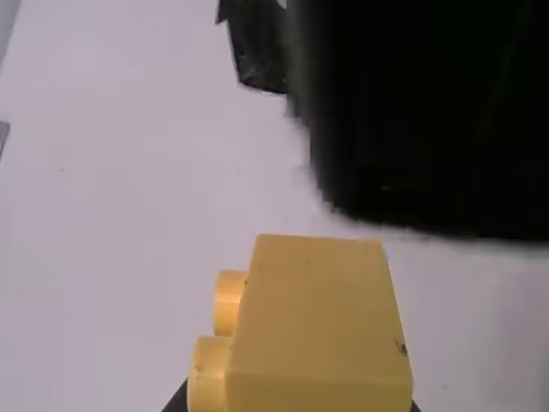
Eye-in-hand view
From the camera, how far is the yellow block at <318, 399> in cm? Round it.
~7 centimetres
Please tell me the depth of the surface at <349, 230> as seen from the camera. In cm, please. Round it.
~26 centimetres
How far back from the lens is the surface at <26, 96> in cm? Round it.
~39 centimetres
How far does the camera sit from the surface at <485, 311> in cm? Round it.
~23 centimetres
How far apart, point to point, are the surface at <488, 261> and the yellow block at <318, 399> in cm? Round it.
~18 centimetres
Depth of the surface at <228, 218> from the viewer in cm? Round it.
~29 centimetres
